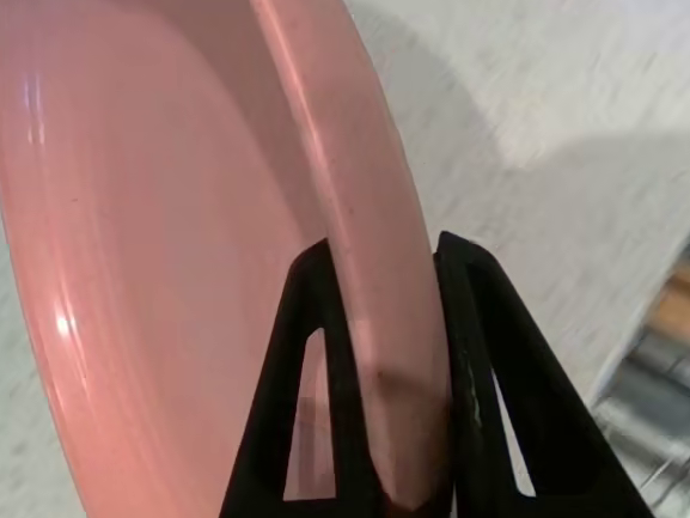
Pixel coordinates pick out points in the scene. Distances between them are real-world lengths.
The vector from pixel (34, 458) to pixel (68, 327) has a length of 7.9 cm.
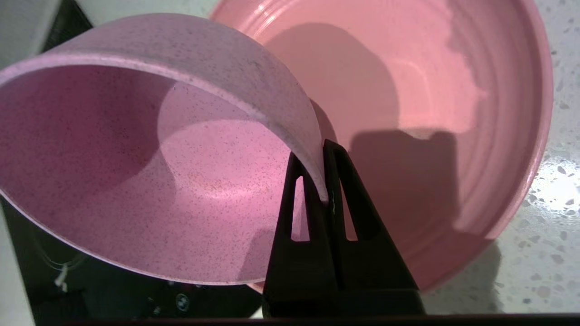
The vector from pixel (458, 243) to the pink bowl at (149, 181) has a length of 16.9 cm.
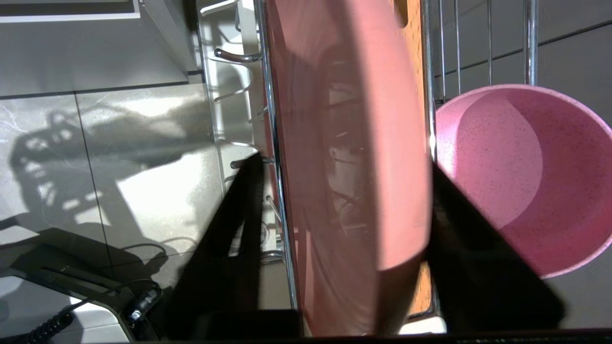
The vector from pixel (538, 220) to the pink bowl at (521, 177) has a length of 3.3 cm.
